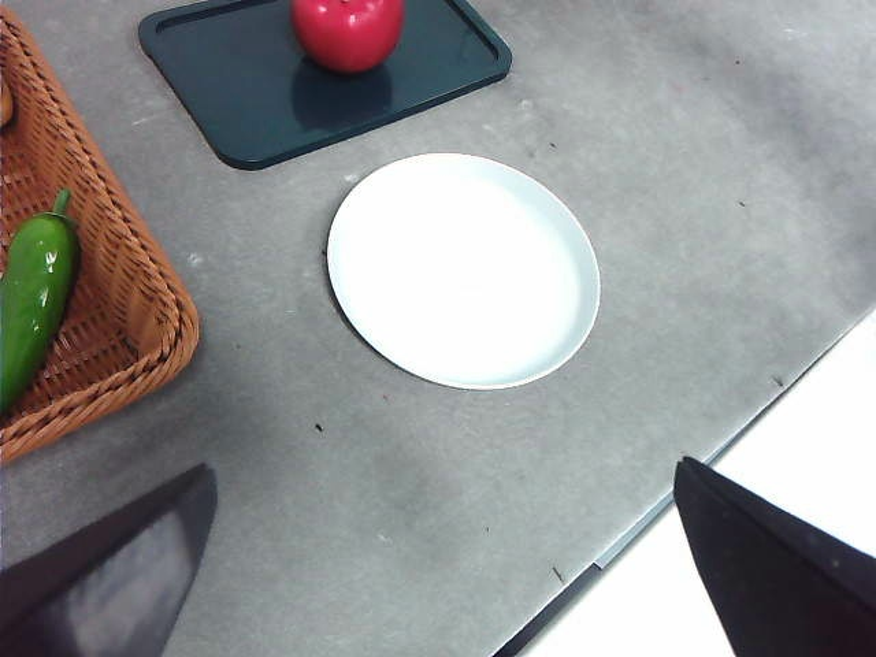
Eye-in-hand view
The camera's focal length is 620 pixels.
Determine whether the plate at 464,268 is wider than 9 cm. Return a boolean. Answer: True
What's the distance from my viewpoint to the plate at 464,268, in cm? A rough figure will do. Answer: 43 cm
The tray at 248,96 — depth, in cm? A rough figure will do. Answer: 46 cm
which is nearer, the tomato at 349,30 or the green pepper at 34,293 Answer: The green pepper
